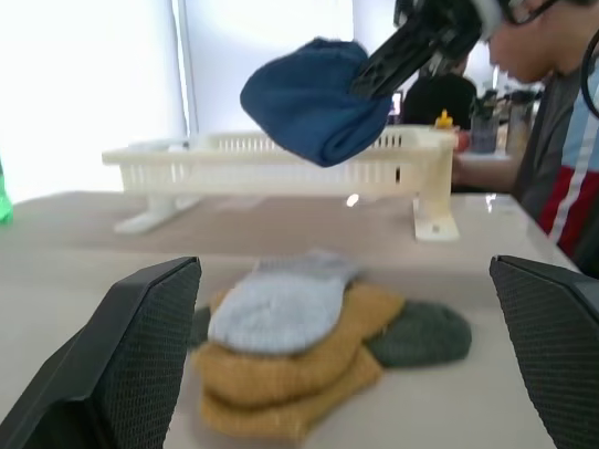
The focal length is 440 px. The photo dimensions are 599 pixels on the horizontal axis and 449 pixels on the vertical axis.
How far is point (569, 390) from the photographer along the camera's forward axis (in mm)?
70

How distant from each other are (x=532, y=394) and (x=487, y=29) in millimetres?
262

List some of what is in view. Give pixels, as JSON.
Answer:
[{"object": "basket", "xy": [272, 157]}]

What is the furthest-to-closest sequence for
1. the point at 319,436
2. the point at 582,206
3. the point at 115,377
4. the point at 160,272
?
the point at 582,206
the point at 319,436
the point at 160,272
the point at 115,377

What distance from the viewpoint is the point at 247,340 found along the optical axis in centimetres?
23.6

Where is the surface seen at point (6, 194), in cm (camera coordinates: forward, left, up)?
(62.0, 41.9, 4.4)

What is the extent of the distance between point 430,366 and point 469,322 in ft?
0.196

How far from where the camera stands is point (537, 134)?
814 millimetres

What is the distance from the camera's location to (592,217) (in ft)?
2.114

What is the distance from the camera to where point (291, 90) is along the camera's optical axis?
0.291 metres

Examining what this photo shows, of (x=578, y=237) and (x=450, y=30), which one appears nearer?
(x=450, y=30)

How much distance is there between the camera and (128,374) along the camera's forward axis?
0.211 feet

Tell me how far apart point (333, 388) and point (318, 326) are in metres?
0.043

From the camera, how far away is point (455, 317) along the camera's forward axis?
0.907 ft

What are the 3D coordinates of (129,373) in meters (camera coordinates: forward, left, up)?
(0.064, 0.025, -0.022)

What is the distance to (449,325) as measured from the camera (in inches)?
10.63

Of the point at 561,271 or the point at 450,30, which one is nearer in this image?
the point at 561,271

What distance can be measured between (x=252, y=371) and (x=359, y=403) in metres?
0.057
